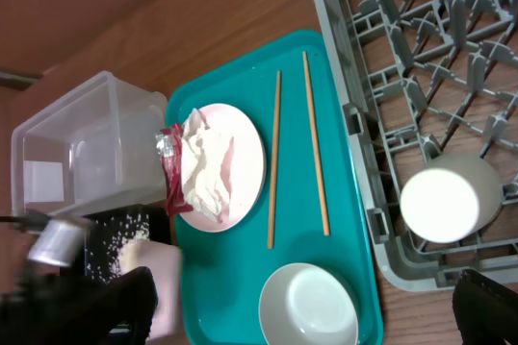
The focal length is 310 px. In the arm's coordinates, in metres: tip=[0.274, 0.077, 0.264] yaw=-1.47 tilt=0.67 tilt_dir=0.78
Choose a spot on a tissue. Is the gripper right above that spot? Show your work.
Tissue: pixel (206, 157)
Spot straight below the gripper: (416, 220)
Error right in the picture ~ -0.286 m
Error up in the picture ~ 0.081 m
Picture right, in the arm's axes = (cos(yaw), sin(yaw)) = (cos(-1.47), sin(-1.47)) = (0.101, -0.995)
Picture up, in the arm's axes = (-sin(yaw), cos(yaw)) = (0.995, 0.101)
Move = error right * picture right + error up * picture up = -0.286 * (0.101, -0.995) + 0.081 * (0.995, 0.101) = (0.052, 0.293) m
New position = tip + move = (0.274, 0.077) + (0.052, 0.293) = (0.326, 0.370) m
Length of the move = sqrt(0.052**2 + 0.293**2) = 0.298 m
Lined up (within 0.02 m)? 0.298 >= 0.02, so no
